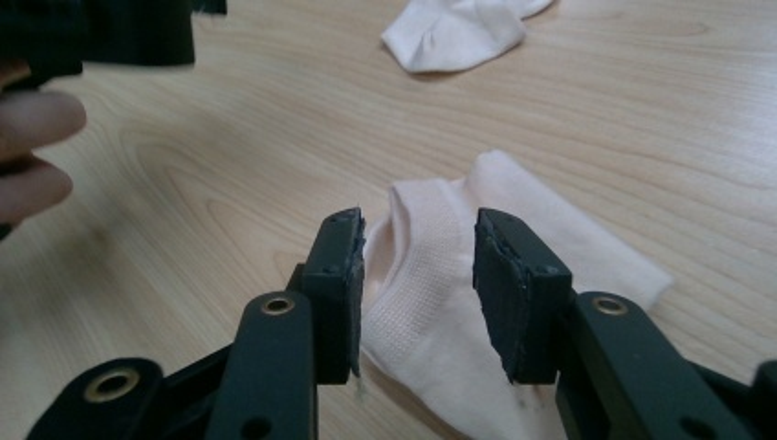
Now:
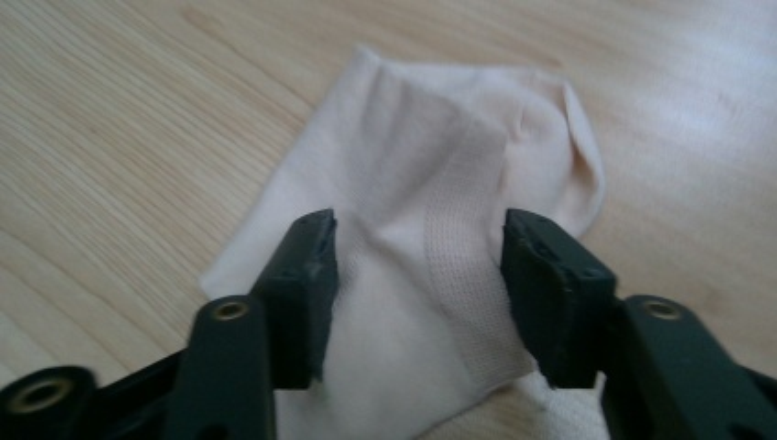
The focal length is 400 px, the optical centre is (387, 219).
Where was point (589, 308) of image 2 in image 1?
on the gripper
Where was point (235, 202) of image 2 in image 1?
[391, 23]
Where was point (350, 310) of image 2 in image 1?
[445, 28]
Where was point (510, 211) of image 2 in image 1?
on the gripper
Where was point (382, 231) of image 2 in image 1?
[457, 4]
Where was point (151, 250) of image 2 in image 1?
[356, 41]
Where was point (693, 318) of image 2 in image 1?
on the gripper
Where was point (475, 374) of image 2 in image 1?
[498, 41]
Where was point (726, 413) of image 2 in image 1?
on the gripper
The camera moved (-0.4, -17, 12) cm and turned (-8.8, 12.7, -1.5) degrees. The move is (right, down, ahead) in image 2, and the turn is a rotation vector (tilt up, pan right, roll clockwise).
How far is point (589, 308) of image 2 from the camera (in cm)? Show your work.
Same point in image 1: it moves with the camera, so can't triangulate
Estimated depth ≈ 6.6 cm
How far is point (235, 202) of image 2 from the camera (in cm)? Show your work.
Same point in image 1: (391, 23)
Lens distortion: small
With the camera's turn undone = (391, 23) rotated by (8.8, -12.7, 1.5) degrees = (304, -67)
Disparity in y = -67 - 202 = -269 px
Pixels from centre = -67 - 219 = -286 px
Depth = (focal length × move down - pixels from centre × move ahead) / disparity = (400 × (-17) - (-286) × 12) / (-269) = (-6800 - (-3432)) / (-269) = -3368 / (-269) = 12.5 cm
